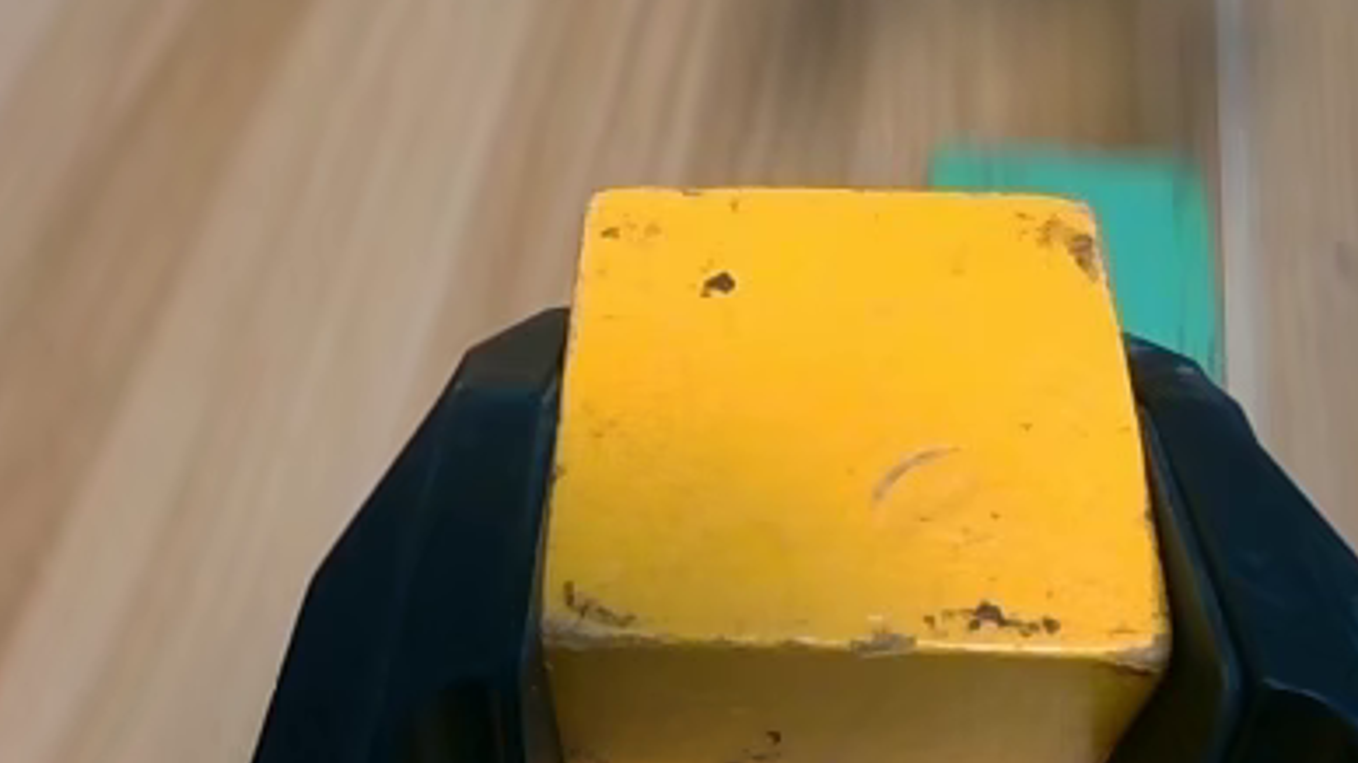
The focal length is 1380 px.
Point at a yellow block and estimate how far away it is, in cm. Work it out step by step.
Position in the image: (848, 474)
Endpoints: (547, 516), (1153, 516)
Span in the image = 1153 - 547 = 606 px
Real span ≈ 4.1 cm
Depth = focal length · real span / span in the image = 1380 · 4.1 / 606 = 9.3 cm
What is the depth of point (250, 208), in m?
0.31
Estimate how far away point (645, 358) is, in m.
0.10
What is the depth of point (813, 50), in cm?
33.2
